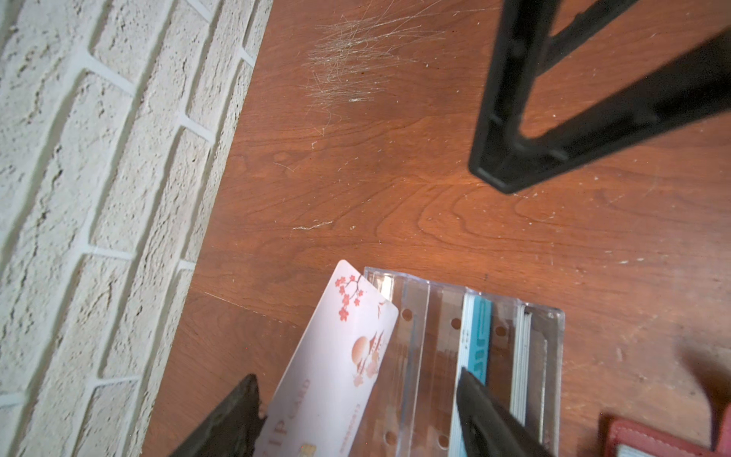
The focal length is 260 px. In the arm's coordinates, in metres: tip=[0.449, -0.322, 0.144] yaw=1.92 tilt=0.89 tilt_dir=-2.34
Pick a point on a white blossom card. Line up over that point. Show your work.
White blossom card: at (336, 356)
Where the gripper would land: (385, 372)
Error right in the image ~ -0.014 m
Error up in the image ~ 0.008 m
Image right, in the arm's axes = (cos(yaw), sin(yaw)) = (cos(1.92), sin(1.92)) = (-0.342, 0.940)
Image up, in the arm's axes = (-sin(yaw), cos(yaw)) = (-0.940, -0.342)
Move = error right * image right + error up * image up = -0.014 * (-0.342, 0.940) + 0.008 * (-0.940, -0.342) = (-0.003, -0.016) m
New position = tip + move = (0.449, -0.322) + (-0.003, -0.016) = (0.446, -0.338) m
Distance to move = sqrt((-0.003)**2 + (-0.016)**2) = 0.016 m
Lined up already (within 0.02 m)? 0.016 < 0.02, so yes
